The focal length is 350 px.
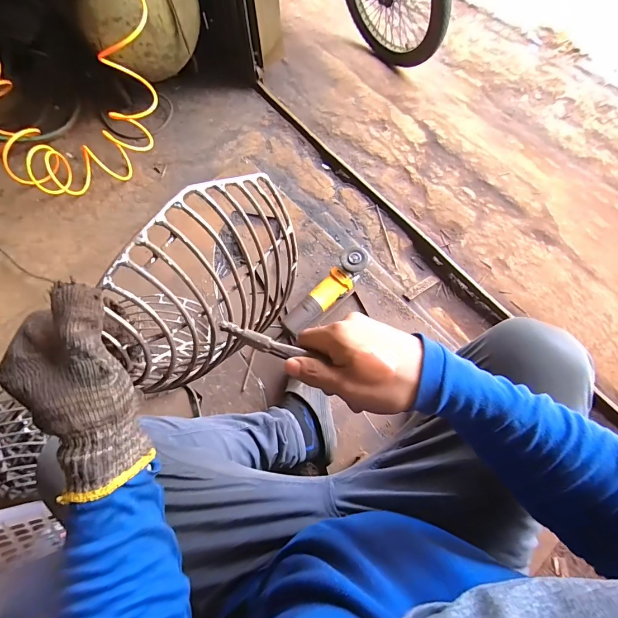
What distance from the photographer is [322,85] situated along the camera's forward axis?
1.220m

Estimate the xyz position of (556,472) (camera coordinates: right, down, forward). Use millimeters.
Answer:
(192, 127, 267)

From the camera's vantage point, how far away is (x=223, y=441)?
1.919 ft

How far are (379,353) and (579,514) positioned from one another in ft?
0.666

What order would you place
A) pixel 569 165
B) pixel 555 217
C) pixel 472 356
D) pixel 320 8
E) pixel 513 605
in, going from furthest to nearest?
pixel 320 8 > pixel 569 165 > pixel 555 217 > pixel 472 356 > pixel 513 605

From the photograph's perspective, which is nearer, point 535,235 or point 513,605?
point 513,605

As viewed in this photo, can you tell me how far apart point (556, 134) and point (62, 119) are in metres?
1.743

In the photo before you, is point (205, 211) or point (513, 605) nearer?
point (513, 605)

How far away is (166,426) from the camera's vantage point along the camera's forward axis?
54.3cm

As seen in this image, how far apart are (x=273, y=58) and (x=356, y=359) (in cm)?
132.2

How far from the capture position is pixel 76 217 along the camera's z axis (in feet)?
3.415

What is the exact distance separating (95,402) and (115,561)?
130 mm

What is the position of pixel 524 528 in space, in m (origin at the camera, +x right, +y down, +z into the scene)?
(0.239, 0.244, 0.383)

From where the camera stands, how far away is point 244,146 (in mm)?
1120

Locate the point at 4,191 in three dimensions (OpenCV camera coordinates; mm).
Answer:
(-935, -361, 1060)

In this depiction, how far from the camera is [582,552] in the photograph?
295mm

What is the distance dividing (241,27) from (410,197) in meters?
0.730

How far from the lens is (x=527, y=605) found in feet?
0.592

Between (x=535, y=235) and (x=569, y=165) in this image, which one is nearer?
(x=535, y=235)

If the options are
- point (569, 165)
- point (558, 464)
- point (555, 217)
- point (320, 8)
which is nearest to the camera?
point (558, 464)

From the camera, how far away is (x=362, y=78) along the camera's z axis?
1258mm

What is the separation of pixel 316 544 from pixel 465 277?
799mm

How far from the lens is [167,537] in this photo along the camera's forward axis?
1.039 ft
